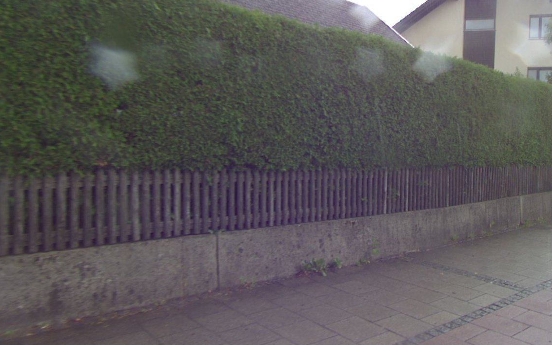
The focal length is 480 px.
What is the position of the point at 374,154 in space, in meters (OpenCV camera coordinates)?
(1.17, -0.21, 5.66)

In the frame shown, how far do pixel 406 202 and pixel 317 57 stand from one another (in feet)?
7.40

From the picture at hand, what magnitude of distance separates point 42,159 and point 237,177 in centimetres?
165

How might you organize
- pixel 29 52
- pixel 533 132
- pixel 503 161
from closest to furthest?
pixel 29 52 < pixel 503 161 < pixel 533 132

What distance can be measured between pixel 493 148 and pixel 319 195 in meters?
3.80

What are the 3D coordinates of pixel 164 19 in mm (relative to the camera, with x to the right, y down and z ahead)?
(-917, -1223, 4121)

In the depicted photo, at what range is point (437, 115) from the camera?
6.43m

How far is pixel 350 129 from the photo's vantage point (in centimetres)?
538

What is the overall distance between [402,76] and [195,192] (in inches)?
119

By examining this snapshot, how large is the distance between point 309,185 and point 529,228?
191 inches

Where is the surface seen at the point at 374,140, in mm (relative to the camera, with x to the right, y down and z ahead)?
(1171, -371, 5633)

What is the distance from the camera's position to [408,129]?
236 inches

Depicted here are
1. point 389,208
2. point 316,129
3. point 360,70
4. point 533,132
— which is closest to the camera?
point 316,129

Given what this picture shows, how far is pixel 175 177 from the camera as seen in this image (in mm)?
4346

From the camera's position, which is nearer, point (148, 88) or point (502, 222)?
point (148, 88)

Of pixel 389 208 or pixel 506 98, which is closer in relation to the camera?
pixel 389 208

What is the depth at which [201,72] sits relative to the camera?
4262 millimetres

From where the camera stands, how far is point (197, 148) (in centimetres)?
436

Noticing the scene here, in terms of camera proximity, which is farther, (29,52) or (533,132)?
(533,132)

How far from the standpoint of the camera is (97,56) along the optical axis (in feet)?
12.6

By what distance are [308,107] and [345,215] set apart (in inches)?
51.4

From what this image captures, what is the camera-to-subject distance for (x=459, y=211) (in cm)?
688

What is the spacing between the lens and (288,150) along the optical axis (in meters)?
4.92
